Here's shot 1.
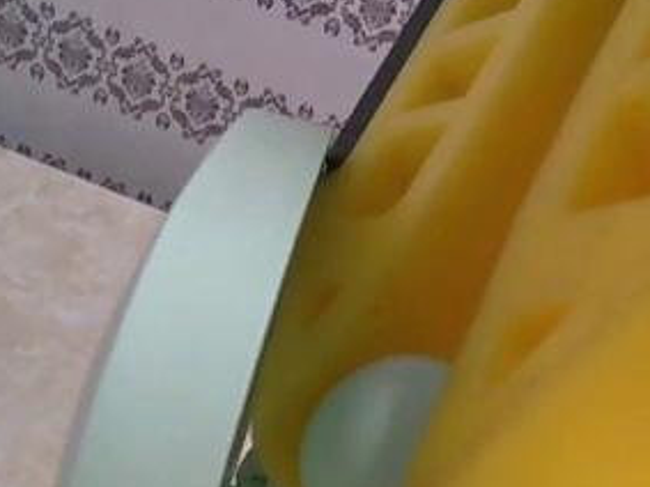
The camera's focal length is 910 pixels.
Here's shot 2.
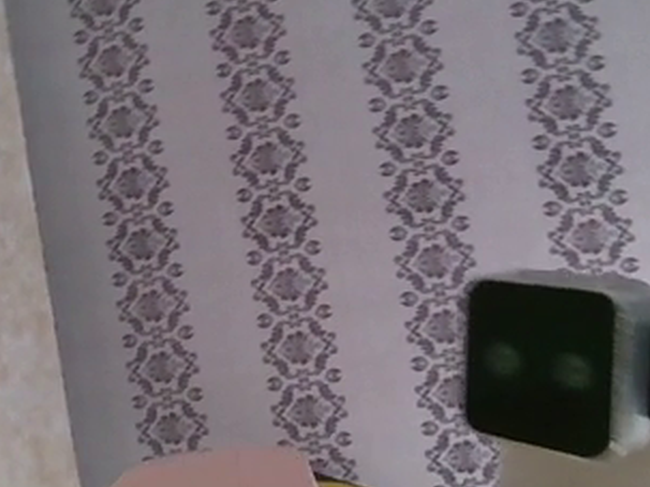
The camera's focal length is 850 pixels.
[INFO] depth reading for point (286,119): 79.1 centimetres
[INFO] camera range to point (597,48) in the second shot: 77.7 centimetres
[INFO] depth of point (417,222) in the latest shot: 78.2 centimetres
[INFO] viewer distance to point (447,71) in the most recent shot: 78.4 centimetres
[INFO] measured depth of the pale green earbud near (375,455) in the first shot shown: 6.0 centimetres
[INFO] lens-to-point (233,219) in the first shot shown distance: 6.8 centimetres
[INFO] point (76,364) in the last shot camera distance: 79.5 centimetres
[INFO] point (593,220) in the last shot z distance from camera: 77.4 centimetres
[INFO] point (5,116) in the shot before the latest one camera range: 86.4 centimetres
